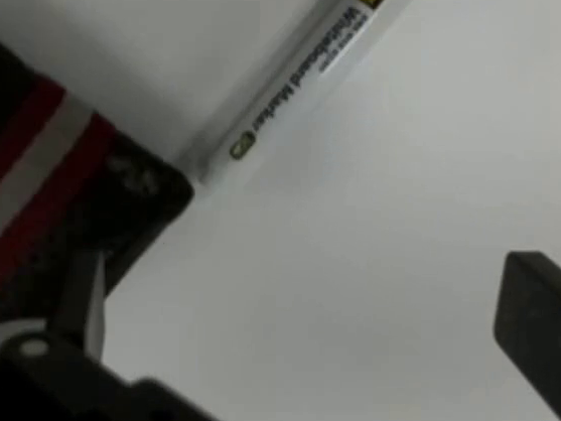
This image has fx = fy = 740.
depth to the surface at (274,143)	22.4 centimetres
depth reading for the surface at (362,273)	25.2 centimetres
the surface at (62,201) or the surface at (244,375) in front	The surface at (62,201)
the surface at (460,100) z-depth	24.0 centimetres
